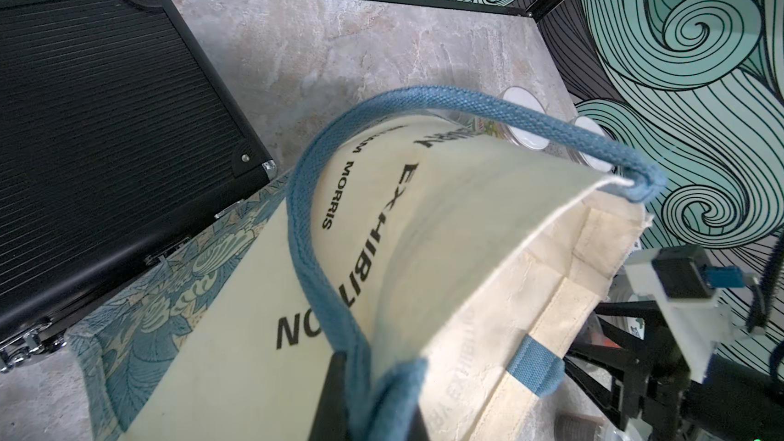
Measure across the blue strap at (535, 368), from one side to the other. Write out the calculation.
Physical size ≈ 3.2 cm
Opposite edges: (524, 384), (549, 350)
Size in pixels = √((549 − 524)² + (384 − 350)²) = 42 px
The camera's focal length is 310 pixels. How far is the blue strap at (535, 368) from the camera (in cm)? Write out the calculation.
Distance from the camera = focal length × physical size ÷ size in pixels = 310 × 3.2 ÷ 42 = 23.6 cm
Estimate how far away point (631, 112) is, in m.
0.630
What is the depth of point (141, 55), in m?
0.252
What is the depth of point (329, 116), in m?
0.385
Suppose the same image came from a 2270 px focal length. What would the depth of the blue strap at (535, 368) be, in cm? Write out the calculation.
Distance from the camera = focal length × physical size ÷ size in pixels = 2270 × 3.2 ÷ 42 = 173.0 cm
